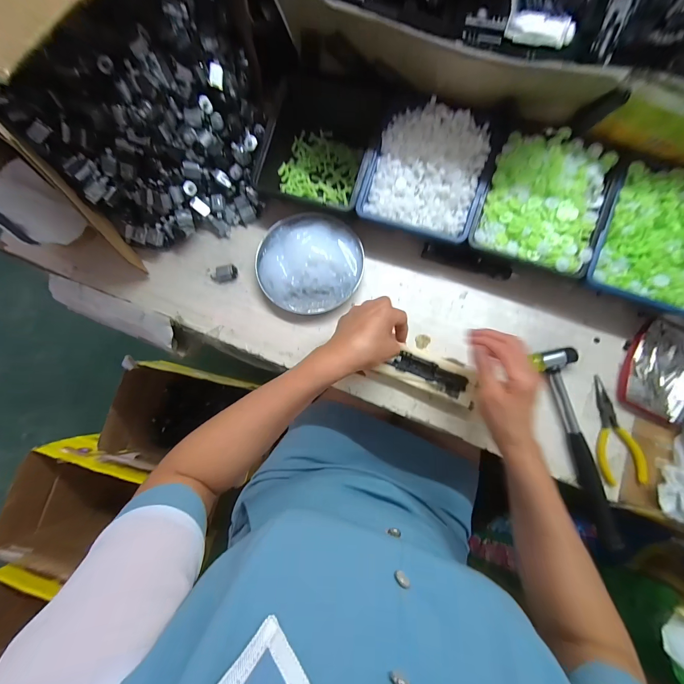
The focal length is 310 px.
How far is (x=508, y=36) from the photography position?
300 millimetres

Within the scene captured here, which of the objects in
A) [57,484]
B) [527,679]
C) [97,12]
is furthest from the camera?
[57,484]

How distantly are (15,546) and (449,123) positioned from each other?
3.787 feet

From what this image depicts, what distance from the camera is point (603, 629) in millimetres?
270

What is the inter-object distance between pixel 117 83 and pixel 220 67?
117 mm

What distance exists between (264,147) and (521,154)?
1.078ft

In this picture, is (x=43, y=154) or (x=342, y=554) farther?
(x=43, y=154)

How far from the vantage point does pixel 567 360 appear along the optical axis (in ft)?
1.275

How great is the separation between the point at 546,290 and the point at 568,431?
0.182 m

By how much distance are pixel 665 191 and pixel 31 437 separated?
1805 millimetres

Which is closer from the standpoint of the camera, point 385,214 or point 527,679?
point 527,679

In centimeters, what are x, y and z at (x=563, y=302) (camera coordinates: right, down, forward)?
(29.9, -5.4, 42.0)

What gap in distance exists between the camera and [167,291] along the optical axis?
0.440 m

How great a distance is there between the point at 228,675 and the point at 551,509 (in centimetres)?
29.2

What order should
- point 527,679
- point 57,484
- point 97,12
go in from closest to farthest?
1. point 527,679
2. point 97,12
3. point 57,484

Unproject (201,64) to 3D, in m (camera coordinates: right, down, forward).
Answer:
(-0.166, -0.329, 0.370)

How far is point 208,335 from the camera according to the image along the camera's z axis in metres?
0.429

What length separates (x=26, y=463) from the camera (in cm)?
66.1

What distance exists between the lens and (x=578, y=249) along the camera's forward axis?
14.61 inches

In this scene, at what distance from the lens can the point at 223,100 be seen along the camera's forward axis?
1.344 feet

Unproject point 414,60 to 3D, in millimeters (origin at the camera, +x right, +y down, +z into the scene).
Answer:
(84, -327, 364)

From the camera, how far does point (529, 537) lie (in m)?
0.302

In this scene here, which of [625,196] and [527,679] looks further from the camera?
[625,196]
